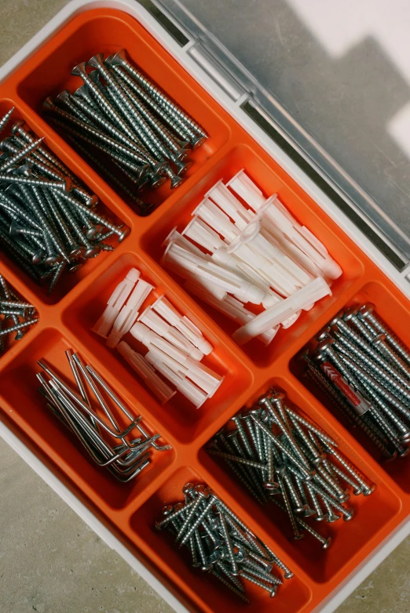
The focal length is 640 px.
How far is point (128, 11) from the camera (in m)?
0.243
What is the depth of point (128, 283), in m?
0.262
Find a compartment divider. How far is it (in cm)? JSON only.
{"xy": [342, 434], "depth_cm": 25.1}
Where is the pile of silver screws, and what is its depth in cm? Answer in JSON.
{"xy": [126, 126], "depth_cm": 25.6}
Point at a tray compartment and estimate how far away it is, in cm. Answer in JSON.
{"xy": [294, 205], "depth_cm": 25.7}
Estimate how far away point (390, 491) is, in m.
0.252
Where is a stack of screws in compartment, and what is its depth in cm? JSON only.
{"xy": [289, 465], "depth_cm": 26.5}
